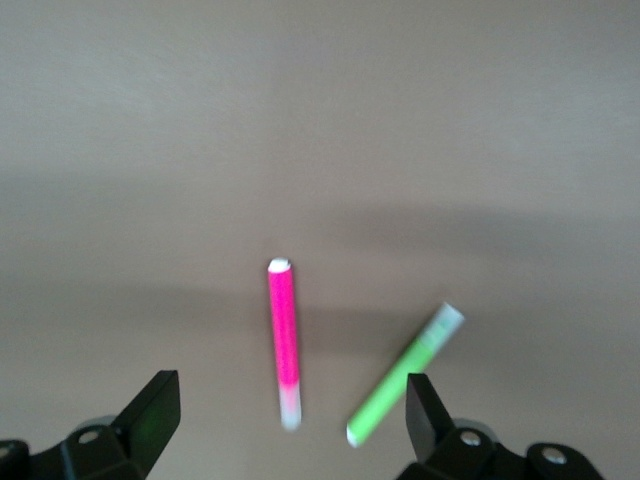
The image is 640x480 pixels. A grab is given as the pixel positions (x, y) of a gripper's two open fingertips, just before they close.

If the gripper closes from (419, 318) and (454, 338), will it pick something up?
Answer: Yes

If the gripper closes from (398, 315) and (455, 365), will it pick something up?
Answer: Yes

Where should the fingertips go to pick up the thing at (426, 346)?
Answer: [[407, 319], [459, 346]]

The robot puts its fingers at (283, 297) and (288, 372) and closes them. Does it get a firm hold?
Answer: No

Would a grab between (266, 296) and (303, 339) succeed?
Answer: No

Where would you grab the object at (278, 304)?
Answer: [[262, 346], [312, 344]]

